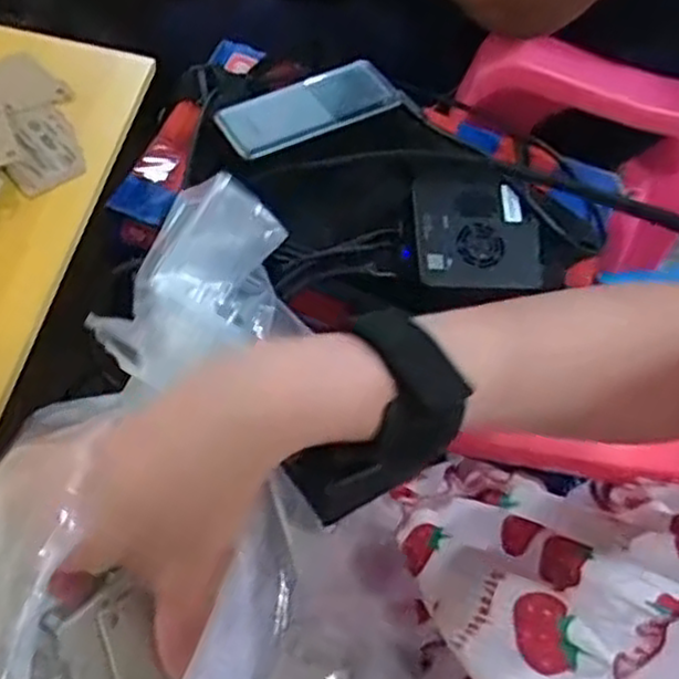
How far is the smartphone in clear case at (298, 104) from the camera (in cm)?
56.4
